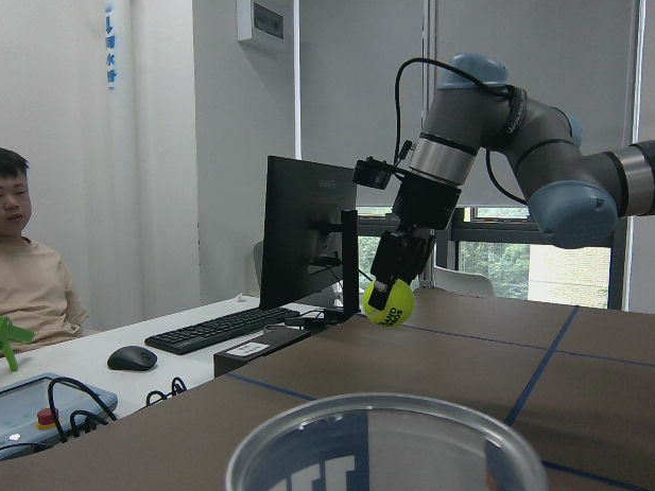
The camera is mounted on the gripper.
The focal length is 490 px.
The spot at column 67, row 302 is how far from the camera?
Estimated at 1.72 m.
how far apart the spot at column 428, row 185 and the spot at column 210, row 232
approx 1.87 m
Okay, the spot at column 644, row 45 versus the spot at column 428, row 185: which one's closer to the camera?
The spot at column 428, row 185 is the nearer one.
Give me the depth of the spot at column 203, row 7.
2.22 m, roughly.
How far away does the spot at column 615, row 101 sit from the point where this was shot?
It's roughly 2.13 m from the lens.
